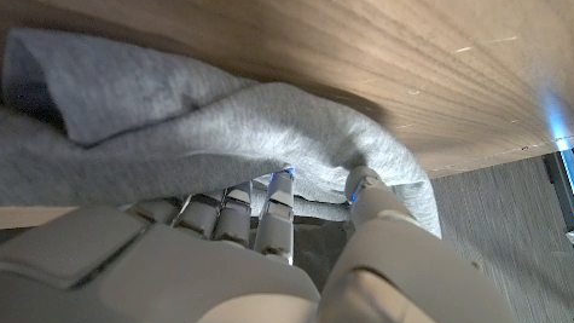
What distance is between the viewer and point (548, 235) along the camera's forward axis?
150.2 centimetres

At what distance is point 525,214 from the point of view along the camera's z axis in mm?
1563

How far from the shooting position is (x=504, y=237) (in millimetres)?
1607

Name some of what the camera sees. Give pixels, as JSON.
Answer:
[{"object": "wooden table", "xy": [359, 23]}]

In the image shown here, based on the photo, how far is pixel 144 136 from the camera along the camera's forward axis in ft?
0.261

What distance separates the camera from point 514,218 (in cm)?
159.1
